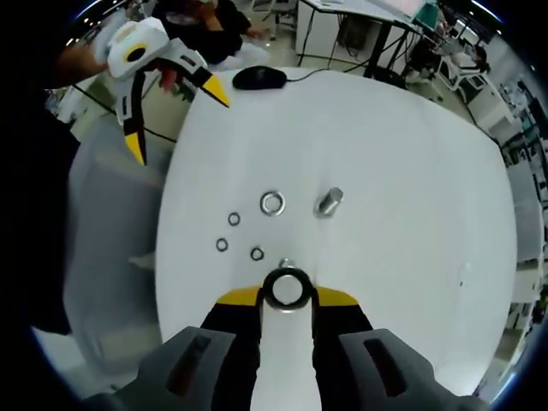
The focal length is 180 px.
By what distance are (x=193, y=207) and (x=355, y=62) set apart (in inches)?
77.47

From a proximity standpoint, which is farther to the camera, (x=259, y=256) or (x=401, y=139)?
(x=401, y=139)

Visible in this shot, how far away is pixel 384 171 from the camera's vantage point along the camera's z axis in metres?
0.265

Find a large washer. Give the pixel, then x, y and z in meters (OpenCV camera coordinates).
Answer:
(286, 288), at (0.007, 0.107, 0.229)

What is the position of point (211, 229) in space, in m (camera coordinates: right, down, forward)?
(-0.101, 0.030, 0.249)

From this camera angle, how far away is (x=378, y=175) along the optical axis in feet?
0.864

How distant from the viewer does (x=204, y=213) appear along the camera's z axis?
0.255 metres

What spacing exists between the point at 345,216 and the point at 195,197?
8.95 inches

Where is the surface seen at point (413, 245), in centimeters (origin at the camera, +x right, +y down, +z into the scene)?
(21.6, 5.9, 23.6)

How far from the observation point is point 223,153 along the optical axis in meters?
0.276

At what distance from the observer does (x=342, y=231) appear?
245 millimetres

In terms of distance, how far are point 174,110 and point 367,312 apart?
1665 mm

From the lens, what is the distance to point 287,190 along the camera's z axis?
0.852 ft

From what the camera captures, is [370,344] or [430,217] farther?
[430,217]

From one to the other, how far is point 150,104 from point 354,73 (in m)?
1.928

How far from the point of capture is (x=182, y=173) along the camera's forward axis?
27.1 cm

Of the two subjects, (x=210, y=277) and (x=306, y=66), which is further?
(x=306, y=66)

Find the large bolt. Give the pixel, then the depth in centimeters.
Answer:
(329,200), 19.8 centimeters

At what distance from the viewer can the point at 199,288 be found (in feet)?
0.755
